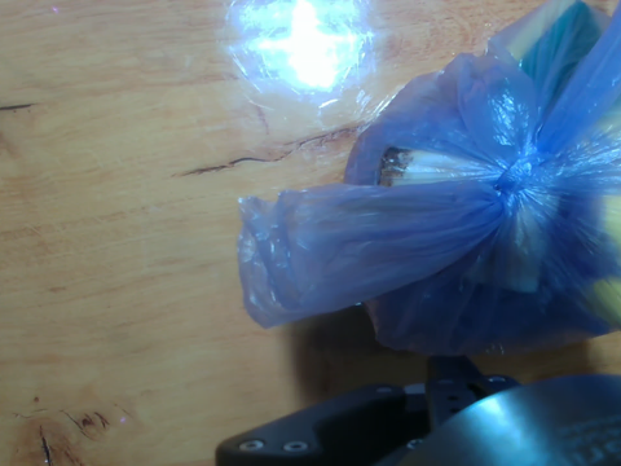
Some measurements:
Question: Please tell me the depth of the surface at [264, 40] as seen from the camera. In centimetres, please. Number only.
Answer: 39.5

Question: Quick one: depth of the surface at [258, 153] in centimetres? Number only.
Answer: 40.8

Question: Looking at this photo, is the surface at [458, 117] farther from the camera than the surface at [60, 361]? Return a boolean.
Answer: false

Question: What's the length of the vector from the surface at [60, 361] to the surface at [264, 40] in centimetres? Number only.
Answer: 27.1

Question: From where this photo was taken, how far away is the surface at [419, 339] in centimetres? Number only.
Answer: 34.0

Question: is the surface at [154, 302] further away than 20 cm from cam
Return a boolean.
Answer: true

Question: Tell me the distance between the camera and the surface at [382, 31]. In centimetres, please. Number only.
Answer: 39.2

